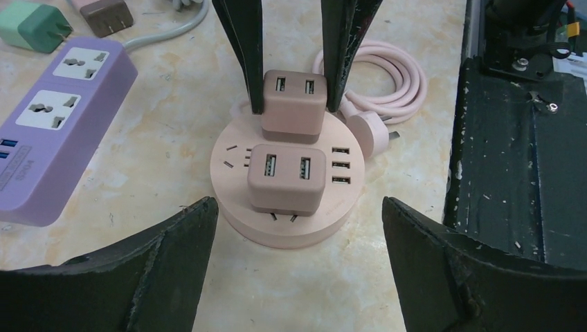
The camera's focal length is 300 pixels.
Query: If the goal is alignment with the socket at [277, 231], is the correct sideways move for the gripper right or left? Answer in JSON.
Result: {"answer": "left"}
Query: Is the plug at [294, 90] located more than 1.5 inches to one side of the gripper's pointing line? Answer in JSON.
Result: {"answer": false}
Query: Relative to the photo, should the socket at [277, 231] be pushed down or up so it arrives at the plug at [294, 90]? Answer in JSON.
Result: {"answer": "up"}
